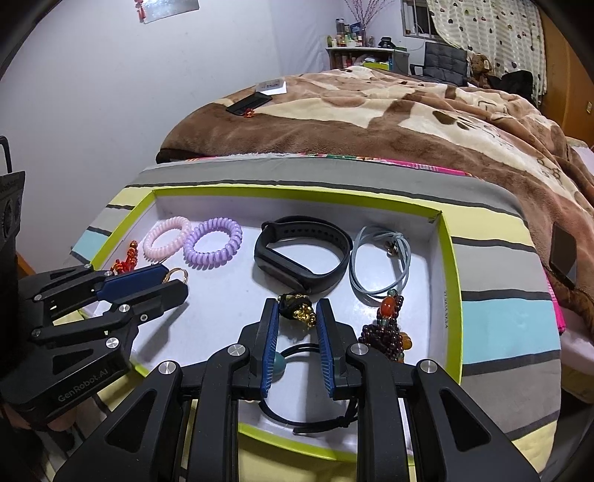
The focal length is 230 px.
depth to the green bead located at column 279, row 362 (cm):
10.8
depth to the gold-and-black charm located at column 299, row 310 (cm):
12.2
depth to the black wristband located at column 303, row 252 (cm):
16.4
depth to the surface at column 453, row 394 (cm):
4.8
depth to the surface at column 430, row 244 (cm):
14.3
depth to the surface at column 115, row 200 (cm):
29.3
the surface at column 391, row 146 distance from viewpoint (cm):
39.3
